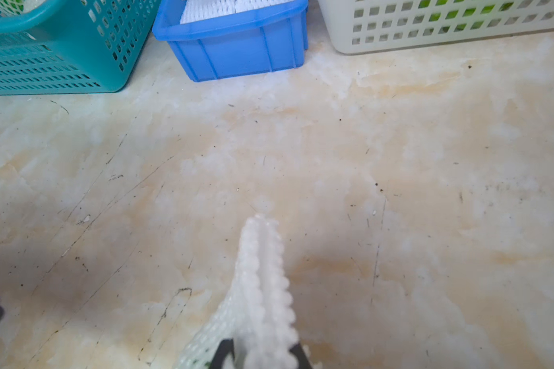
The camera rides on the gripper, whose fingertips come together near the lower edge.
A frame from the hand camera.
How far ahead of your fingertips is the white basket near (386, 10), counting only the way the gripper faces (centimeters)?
roughly 17.2cm
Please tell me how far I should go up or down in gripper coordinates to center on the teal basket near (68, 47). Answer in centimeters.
up: 10.0cm
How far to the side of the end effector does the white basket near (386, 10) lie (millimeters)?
right: 96mm
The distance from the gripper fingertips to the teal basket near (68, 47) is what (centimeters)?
roughly 28.8cm
